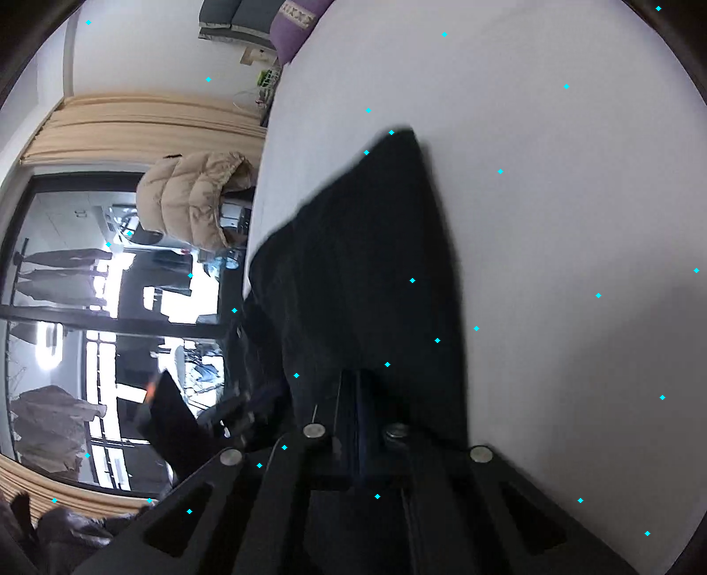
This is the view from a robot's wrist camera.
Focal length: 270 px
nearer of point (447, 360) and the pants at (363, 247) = point (447, 360)
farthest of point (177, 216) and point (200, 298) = point (200, 298)
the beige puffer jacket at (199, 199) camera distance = 1028mm
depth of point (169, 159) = 972mm
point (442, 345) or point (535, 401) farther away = point (442, 345)
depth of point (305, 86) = 395mm
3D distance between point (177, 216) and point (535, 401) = 1381mm
